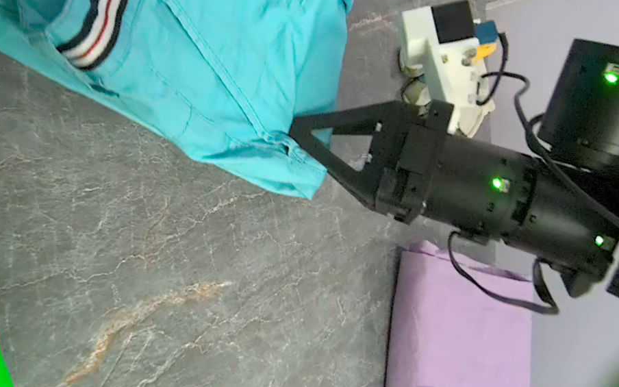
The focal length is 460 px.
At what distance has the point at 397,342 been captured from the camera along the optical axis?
0.47 meters

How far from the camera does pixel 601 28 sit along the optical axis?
684 mm

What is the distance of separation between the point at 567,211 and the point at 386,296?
23.4 cm

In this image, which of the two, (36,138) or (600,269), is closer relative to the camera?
(36,138)

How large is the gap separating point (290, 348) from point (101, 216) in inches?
7.38

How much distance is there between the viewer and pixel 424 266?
0.48 meters

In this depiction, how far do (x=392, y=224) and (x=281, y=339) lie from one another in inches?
7.50

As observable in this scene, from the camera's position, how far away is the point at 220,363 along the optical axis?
314mm

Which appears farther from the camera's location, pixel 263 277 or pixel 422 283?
pixel 422 283

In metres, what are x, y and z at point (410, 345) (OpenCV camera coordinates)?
(0.088, 0.130, 0.463)

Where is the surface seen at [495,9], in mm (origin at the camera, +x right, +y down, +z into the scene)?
(284, -273, 766)

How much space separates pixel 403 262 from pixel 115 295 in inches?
12.13

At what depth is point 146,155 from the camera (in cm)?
27.0

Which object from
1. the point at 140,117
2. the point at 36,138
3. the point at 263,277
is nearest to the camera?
the point at 36,138

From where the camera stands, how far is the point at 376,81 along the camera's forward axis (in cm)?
49.2

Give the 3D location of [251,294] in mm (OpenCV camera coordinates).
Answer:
(-44, 68, 339)

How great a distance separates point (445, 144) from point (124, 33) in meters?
0.19

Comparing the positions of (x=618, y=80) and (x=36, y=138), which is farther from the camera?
(x=618, y=80)

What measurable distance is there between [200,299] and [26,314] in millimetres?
112

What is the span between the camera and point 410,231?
531mm

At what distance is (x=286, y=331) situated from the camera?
1.206ft

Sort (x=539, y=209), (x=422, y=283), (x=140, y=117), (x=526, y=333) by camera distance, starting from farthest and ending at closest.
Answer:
(x=526, y=333) → (x=422, y=283) → (x=539, y=209) → (x=140, y=117)

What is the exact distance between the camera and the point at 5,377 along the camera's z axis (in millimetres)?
127
